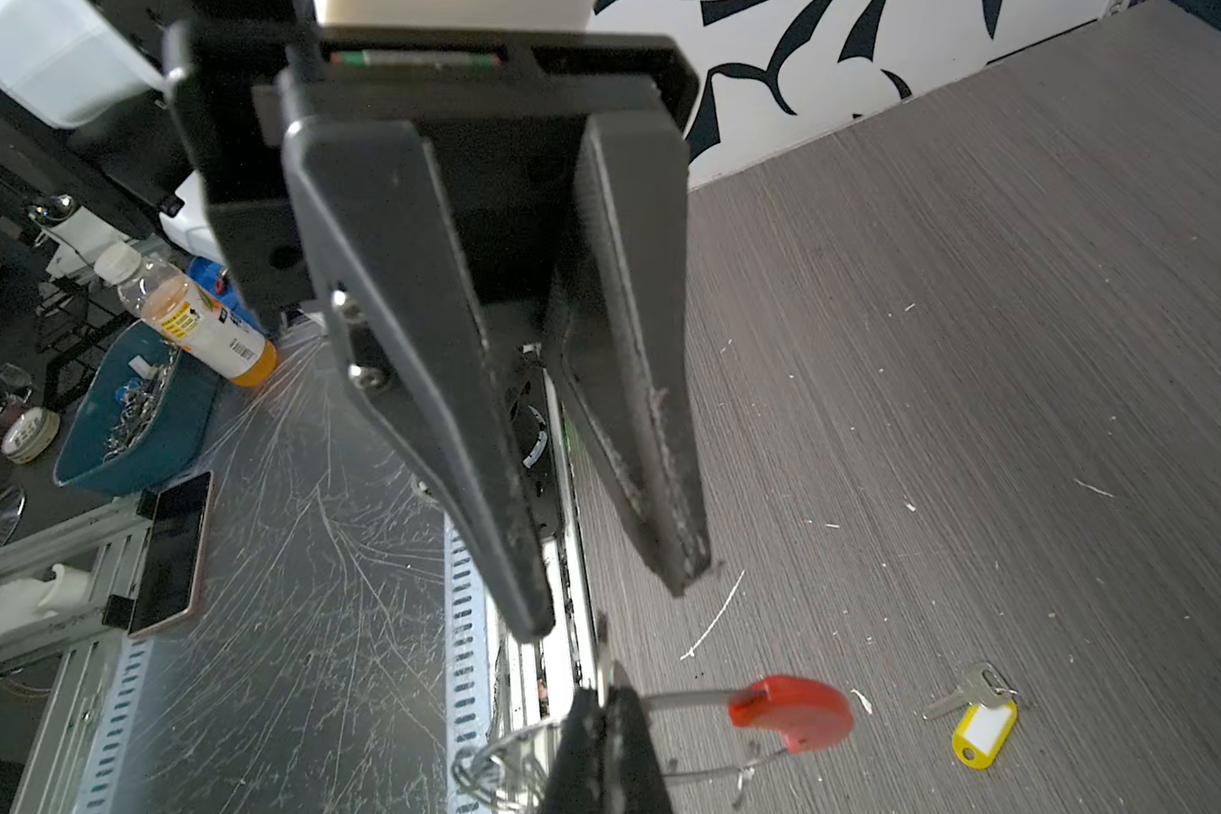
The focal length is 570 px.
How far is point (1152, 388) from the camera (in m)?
0.415
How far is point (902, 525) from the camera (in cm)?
42.0
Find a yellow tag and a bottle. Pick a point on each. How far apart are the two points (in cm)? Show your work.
Yellow tag: pixel (987, 725), depth ≈ 34.8 cm
Bottle: pixel (161, 293), depth ≈ 62.4 cm
Gap across the image ≈ 78.0 cm
Depth gap = 62.4 - 34.8 = 27.6 cm
Distance = sqrt(gap across the image^2 + depth gap^2) = sqrt(78.0^2 + 27.6^2) = 82.7 cm
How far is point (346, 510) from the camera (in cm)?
58.6
